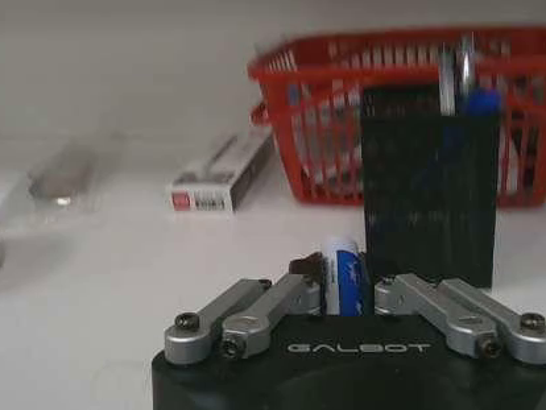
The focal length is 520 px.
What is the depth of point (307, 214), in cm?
40.8
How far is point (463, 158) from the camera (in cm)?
27.0
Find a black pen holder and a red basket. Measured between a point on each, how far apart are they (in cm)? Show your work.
Black pen holder: at (427, 185), depth: about 27.7 cm
Red basket: at (412, 74), depth: about 33.1 cm
Gap across the image: about 6.7 cm
Depth gap = 33.1 - 27.7 = 5.4 cm
Distance = sqrt(gap across the image^2 + depth gap^2) = sqrt(6.7^2 + 5.4^2) = 8.6 cm
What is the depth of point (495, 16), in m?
0.49
